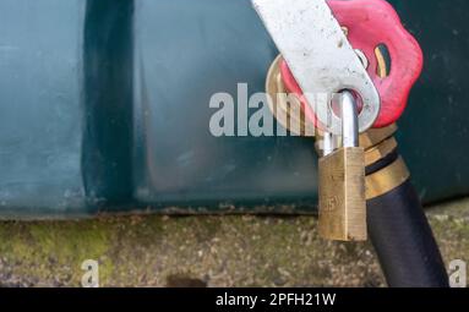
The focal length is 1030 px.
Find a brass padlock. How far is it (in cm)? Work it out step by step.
Position in the image: (343, 180)
Opposite edges: (341, 240), (345, 91)
Apparent size = sqrt((345 - 341)**2 + (240 - 91)**2) = 149 px
Actual size ~ 6.4 cm
Distance = focal length * actual size / apparent size = 1030 * 6.4 / 149 = 44.2 cm
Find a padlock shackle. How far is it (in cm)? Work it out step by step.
Position in the image: (349, 119)
Opposite edges: (347, 91), (352, 147)
Apparent size = sqrt((352 - 347)**2 + (147 - 91)**2) = 56 px
Actual size ~ 2.5 cm
Distance = focal length * actual size / apparent size = 1030 * 2.5 / 56 = 46.0 cm
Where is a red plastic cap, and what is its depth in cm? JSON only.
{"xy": [367, 38], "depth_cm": 49.4}
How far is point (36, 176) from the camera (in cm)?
55.6
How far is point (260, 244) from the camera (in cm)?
60.8
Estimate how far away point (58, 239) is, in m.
0.606
